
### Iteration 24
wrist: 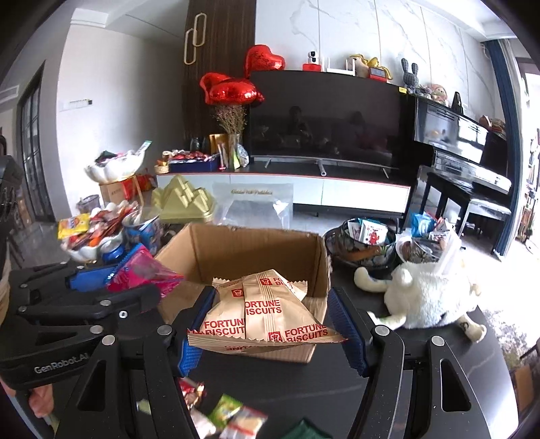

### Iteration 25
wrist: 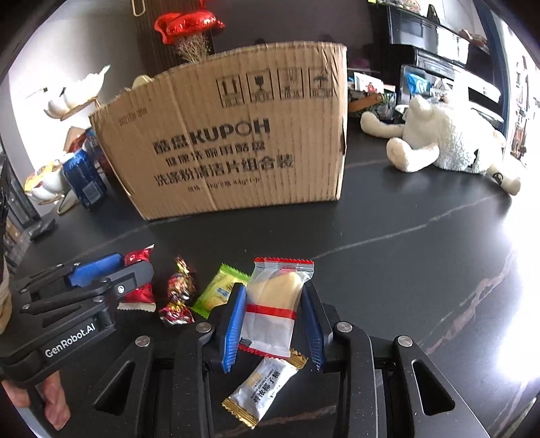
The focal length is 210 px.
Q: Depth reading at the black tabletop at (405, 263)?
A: 0.150 metres.
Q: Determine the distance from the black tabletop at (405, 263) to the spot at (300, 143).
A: 0.133 metres.
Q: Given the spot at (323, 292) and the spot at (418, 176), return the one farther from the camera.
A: The spot at (418, 176).
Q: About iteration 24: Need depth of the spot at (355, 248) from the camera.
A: 0.459 metres.
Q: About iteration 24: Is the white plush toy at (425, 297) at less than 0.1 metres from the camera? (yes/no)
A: No.
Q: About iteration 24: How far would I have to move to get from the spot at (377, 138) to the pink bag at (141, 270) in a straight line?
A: 1.738 metres.
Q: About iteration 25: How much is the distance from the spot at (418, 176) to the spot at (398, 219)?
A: 0.106 metres.
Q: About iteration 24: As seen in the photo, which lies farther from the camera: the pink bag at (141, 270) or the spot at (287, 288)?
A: The pink bag at (141, 270).
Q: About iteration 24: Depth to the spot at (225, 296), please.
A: 0.094 metres.
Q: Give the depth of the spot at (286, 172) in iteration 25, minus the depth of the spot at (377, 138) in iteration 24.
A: -1.207 metres.
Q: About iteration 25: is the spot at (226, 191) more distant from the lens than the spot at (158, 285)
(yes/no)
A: Yes.
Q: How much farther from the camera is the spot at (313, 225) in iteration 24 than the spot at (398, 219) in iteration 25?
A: 1.349 metres.
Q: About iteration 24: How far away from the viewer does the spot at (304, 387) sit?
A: 0.241 metres.
